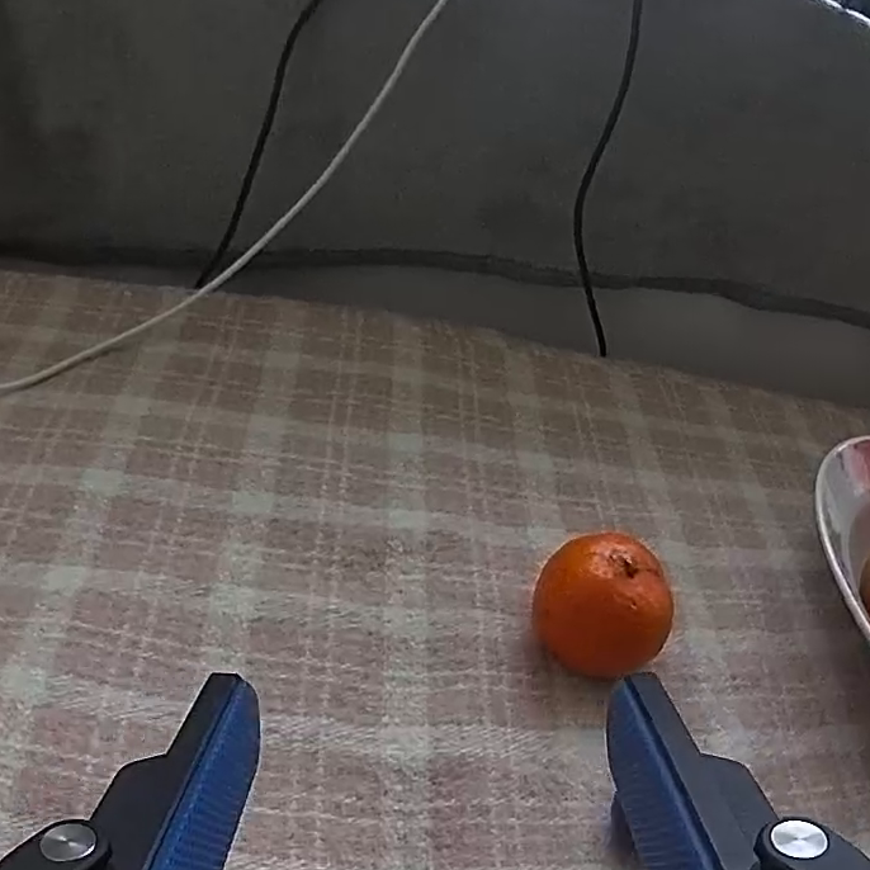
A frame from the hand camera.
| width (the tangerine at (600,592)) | 4 centimetres |
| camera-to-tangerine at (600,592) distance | 20 centimetres |
